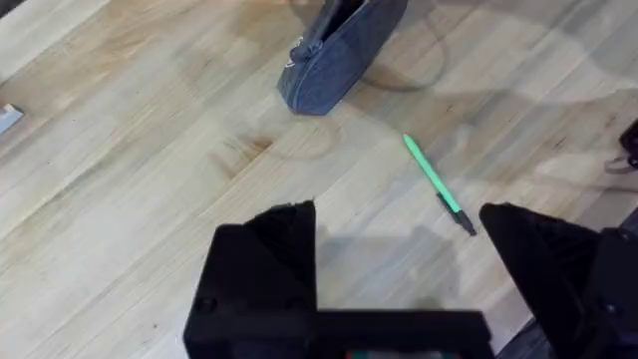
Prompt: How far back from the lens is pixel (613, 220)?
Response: Its depth is about 43.1 centimeters.

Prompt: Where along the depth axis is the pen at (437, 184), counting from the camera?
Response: The camera is 44.1 centimeters from the pen at (437, 184).

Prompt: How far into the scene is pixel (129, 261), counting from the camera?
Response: Depth: 44.0 centimeters.

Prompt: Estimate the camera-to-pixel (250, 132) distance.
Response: About 46.8 centimeters.

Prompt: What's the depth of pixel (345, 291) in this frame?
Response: Looks like 42.5 centimeters.

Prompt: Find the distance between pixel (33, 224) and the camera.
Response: Approximately 45.3 centimeters.

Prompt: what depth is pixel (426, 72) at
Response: Looks like 47.7 centimeters.

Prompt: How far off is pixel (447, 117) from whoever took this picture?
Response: About 46.3 centimeters from the camera.

